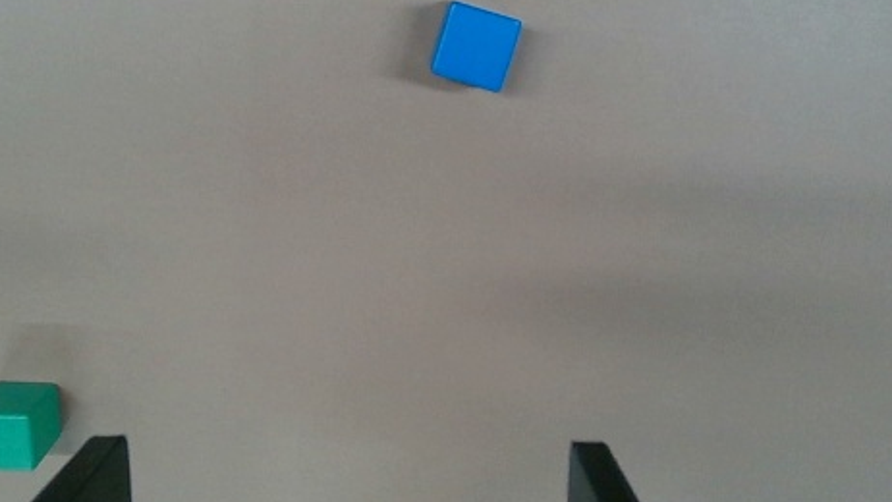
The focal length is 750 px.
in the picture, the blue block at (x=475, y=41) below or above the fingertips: Above.
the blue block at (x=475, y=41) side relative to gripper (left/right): Right.
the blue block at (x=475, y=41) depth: 49.7 centimetres.
